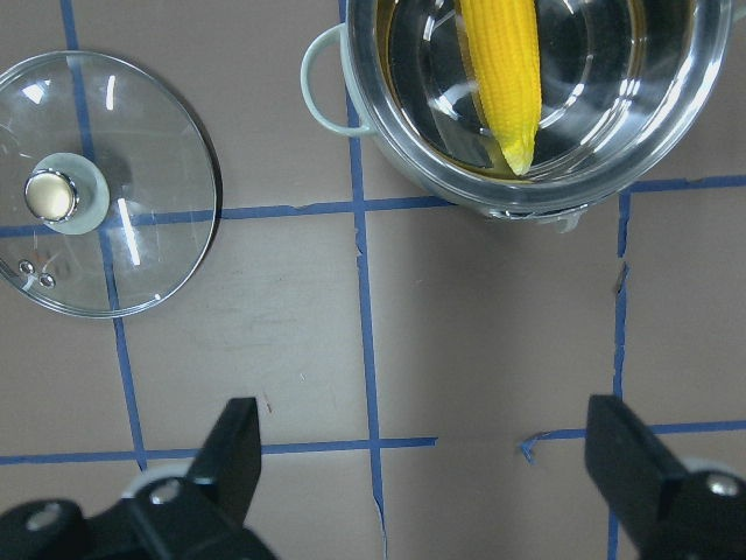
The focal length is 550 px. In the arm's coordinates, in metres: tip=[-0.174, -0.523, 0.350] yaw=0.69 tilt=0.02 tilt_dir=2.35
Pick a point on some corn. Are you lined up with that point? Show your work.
Corn: at (501, 26)
Spot straight below the gripper: (404, 250)
Error right in the picture ~ 0.068 m
Error up in the picture ~ 0.168 m
Picture right, in the arm's axes = (cos(yaw), sin(yaw)) = (cos(0.69), sin(0.69)) = (0.771, 0.637)
Picture up, in the arm's axes = (-sin(yaw), cos(yaw)) = (-0.637, 0.771)
Move = error right * picture right + error up * picture up = 0.068 * (0.771, 0.637) + 0.168 * (-0.637, 0.771) = (-0.055, 0.173) m
Goal = tip + move = (-0.174, -0.523) + (-0.055, 0.173) = (-0.229, -0.350) m
Length of the move = sqrt((-0.055)**2 + 0.173**2) = 0.182 m
Lined up (within 0.02 m)? 0.182 >= 0.02, so no
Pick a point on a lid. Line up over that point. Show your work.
Lid: at (110, 168)
Spot straight below the gripper: (404, 250)
Error right in the picture ~ -0.266 m
Error up in the picture ~ 0.081 m
Picture right, in the arm's axes = (cos(yaw), sin(yaw)) = (cos(0.69), sin(0.69)) = (0.771, 0.637)
Picture up, in the arm's axes = (-sin(yaw), cos(yaw)) = (-0.637, 0.771)
Move = error right * picture right + error up * picture up = -0.266 * (0.771, 0.637) + 0.081 * (-0.637, 0.771) = (-0.257, -0.107) m
Goal = tip + move = (-0.174, -0.523) + (-0.257, -0.107) = (-0.431, -0.630) m
Length of the move = sqrt((-0.257)**2 + (-0.107)**2) = 0.278 m
Lined up already (within 0.02 m)? 0.278 >= 0.02, so no
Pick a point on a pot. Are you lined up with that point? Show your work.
Pot: at (631, 67)
Spot straight below the gripper: (404, 250)
Error right in the picture ~ 0.172 m
Error up in the picture ~ 0.145 m
Picture right, in the arm's axes = (cos(yaw), sin(yaw)) = (cos(0.69), sin(0.69)) = (0.771, 0.637)
Picture up, in the arm's axes = (-sin(yaw), cos(yaw)) = (-0.637, 0.771)
Move = error right * picture right + error up * picture up = 0.172 * (0.771, 0.637) + 0.145 * (-0.637, 0.771) = (0.040, 0.221) m
Goal = tip + move = (-0.174, -0.523) + (0.040, 0.221) = (-0.134, -0.302) m
Length of the move = sqrt(0.040**2 + 0.221**2) = 0.225 m
Lined up (within 0.02 m)? 0.225 >= 0.02, so no
